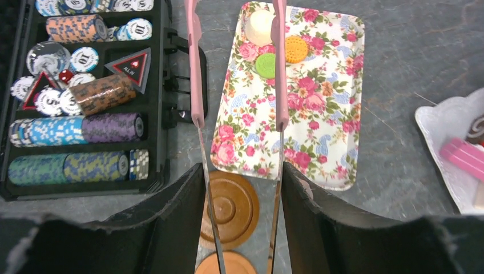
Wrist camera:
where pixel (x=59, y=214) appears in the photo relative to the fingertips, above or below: below
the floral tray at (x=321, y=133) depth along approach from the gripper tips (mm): 164
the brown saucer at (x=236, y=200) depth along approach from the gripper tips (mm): 75
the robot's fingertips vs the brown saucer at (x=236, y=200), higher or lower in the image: higher
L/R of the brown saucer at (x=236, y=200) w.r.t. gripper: left
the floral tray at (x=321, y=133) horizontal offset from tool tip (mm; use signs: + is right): 119
